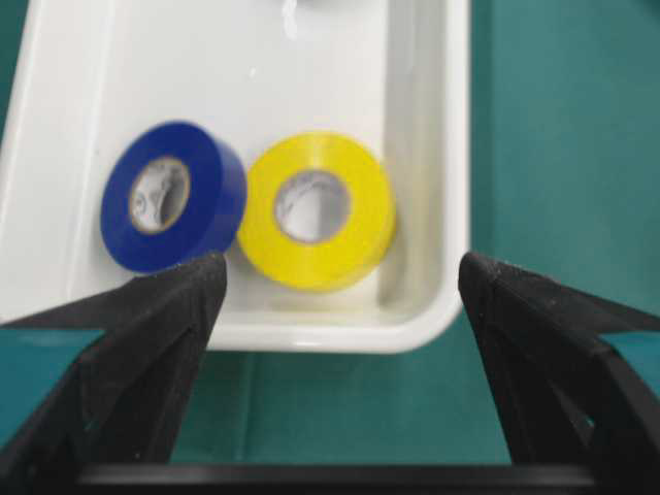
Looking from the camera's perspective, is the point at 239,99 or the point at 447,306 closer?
the point at 447,306

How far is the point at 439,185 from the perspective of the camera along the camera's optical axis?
27.4cm

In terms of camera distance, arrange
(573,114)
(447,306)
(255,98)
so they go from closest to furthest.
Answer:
(447,306) < (573,114) < (255,98)

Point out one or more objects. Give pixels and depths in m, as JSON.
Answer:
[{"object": "blue roll", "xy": [173, 196], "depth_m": 0.307}, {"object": "case", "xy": [339, 335], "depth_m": 0.260}, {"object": "yellow roll", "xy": [318, 209], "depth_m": 0.314}]

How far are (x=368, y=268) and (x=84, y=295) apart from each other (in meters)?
0.147

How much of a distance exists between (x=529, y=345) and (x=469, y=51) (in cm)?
24.2

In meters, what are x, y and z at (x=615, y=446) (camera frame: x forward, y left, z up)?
(0.088, -0.040, -0.027)

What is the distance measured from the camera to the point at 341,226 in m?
0.297

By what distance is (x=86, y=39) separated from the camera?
1.204 ft

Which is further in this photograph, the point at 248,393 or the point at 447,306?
the point at 248,393

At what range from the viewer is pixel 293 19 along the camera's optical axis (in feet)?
1.149

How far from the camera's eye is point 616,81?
30.8 cm

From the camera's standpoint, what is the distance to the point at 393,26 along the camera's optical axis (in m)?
0.338

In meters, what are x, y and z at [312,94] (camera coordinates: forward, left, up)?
(0.337, 0.004, 0.076)

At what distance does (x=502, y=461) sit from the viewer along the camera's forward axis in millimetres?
274

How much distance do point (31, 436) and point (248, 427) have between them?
0.215 meters

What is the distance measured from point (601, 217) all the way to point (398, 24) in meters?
0.140

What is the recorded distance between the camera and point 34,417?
9.0 cm
